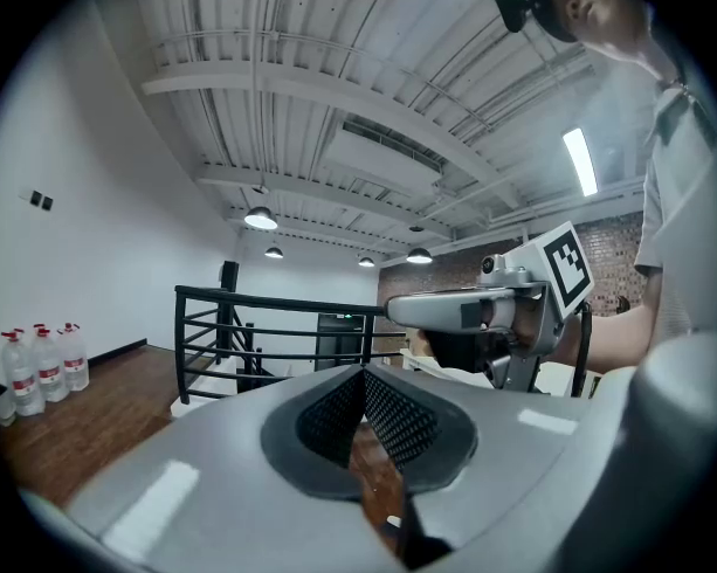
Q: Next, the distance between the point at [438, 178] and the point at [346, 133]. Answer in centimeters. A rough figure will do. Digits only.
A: 129
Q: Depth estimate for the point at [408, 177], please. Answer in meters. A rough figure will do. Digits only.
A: 2.05
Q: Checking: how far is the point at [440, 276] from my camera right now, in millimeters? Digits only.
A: 4499
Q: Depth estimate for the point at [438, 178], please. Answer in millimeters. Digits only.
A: 1979
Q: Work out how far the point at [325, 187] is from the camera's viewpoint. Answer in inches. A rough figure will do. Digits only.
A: 113
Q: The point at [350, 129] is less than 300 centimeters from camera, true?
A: yes
